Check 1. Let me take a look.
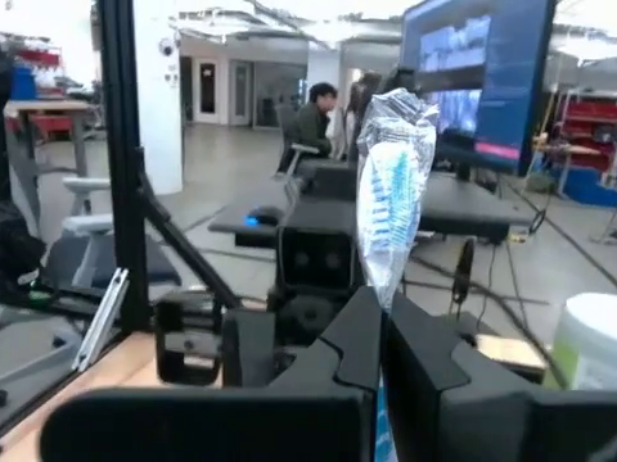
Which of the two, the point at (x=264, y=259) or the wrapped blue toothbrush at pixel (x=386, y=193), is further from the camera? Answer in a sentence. The point at (x=264, y=259) is farther.
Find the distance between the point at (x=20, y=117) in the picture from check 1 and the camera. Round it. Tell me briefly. Approximately 3.6m.
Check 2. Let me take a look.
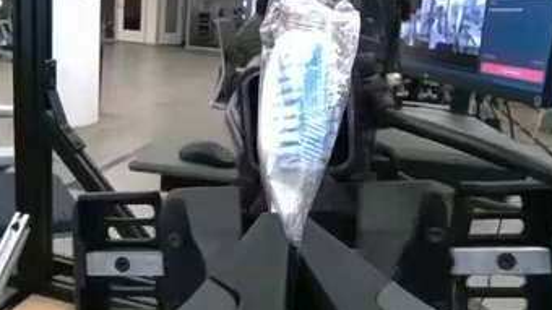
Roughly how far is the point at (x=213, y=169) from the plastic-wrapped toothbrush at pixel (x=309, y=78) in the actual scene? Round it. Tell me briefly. approx 0.9m
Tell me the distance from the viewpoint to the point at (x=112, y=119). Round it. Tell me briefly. 4.3m.
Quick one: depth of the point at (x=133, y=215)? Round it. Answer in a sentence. The point at (x=133, y=215) sits about 0.2m away.
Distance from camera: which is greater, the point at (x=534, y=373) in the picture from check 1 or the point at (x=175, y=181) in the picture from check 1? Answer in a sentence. That's the point at (x=175, y=181) in the picture from check 1.
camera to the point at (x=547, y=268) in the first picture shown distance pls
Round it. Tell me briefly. Approximately 3.2m.
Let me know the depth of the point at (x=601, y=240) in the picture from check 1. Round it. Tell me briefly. Around 4.0m.
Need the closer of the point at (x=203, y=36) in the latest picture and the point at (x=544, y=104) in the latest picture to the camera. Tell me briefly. The point at (x=544, y=104) in the latest picture, I think.
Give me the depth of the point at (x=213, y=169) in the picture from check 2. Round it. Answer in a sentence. The camera is 1.0m from the point at (x=213, y=169) in the picture from check 2.
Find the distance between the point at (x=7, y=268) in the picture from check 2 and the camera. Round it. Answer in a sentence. I'd say 0.6m.
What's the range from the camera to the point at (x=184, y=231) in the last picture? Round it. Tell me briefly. About 0.2m.
